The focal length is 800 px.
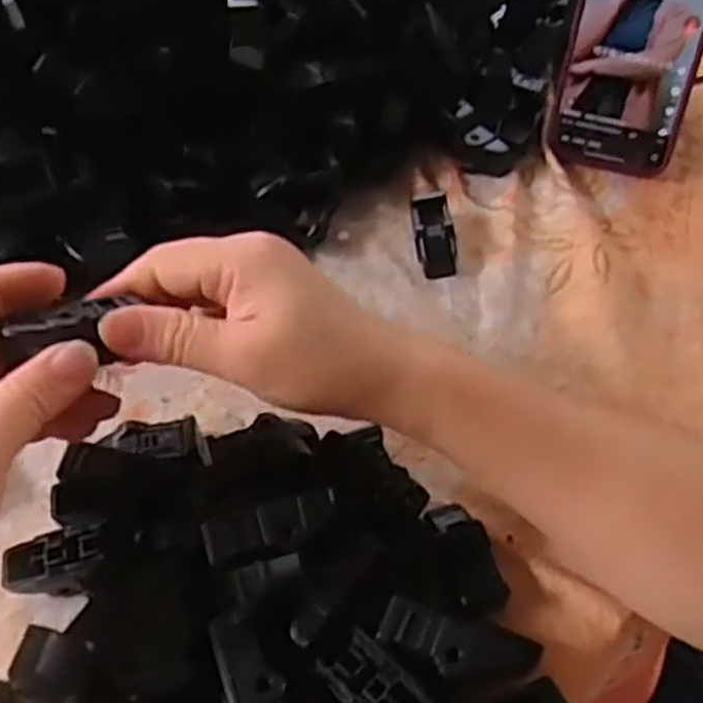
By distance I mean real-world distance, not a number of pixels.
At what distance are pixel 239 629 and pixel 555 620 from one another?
0.438 feet

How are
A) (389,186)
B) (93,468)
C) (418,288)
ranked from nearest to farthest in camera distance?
(93,468), (418,288), (389,186)

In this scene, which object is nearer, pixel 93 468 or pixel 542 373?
pixel 93 468

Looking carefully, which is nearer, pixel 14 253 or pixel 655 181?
pixel 14 253

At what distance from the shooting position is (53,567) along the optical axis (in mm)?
328

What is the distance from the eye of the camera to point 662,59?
0.441m

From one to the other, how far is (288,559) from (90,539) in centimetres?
9.8

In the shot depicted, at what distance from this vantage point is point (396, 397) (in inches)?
11.64

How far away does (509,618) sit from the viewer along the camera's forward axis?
33.1cm

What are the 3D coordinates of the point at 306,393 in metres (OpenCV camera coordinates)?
(-0.016, 0.015, 0.292)

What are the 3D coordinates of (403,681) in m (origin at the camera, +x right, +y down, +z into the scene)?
(0.018, 0.117, 0.280)

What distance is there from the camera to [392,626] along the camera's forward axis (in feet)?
0.948

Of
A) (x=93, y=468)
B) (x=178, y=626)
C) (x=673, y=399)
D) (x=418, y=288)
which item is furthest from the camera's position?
(x=418, y=288)

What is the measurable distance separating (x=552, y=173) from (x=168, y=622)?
1.070 ft

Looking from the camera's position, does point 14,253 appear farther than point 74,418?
Yes

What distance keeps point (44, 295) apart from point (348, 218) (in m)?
0.205

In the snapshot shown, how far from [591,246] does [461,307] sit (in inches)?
3.15

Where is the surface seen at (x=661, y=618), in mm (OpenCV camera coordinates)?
(127, 109, 320)

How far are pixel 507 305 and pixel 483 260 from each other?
31mm

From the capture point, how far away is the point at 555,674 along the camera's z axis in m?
0.326

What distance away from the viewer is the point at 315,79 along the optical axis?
440mm

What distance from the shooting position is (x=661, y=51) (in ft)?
1.445

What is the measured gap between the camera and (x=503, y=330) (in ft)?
1.363
